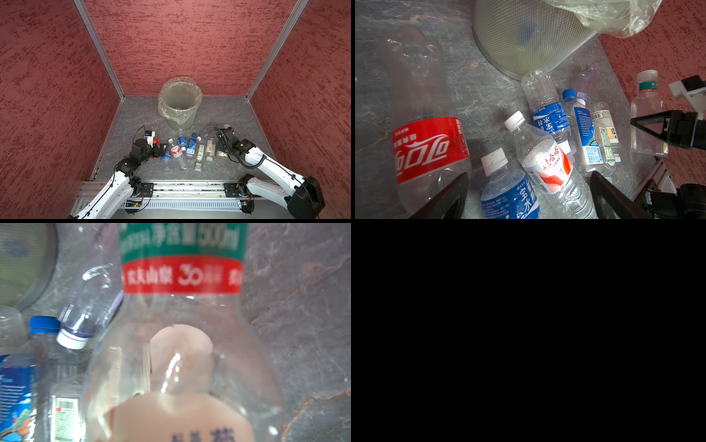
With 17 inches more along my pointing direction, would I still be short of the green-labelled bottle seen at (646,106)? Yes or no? no
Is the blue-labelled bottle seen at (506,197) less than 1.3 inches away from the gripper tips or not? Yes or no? no
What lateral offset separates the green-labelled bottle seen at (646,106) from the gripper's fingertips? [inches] 11.7 to the right
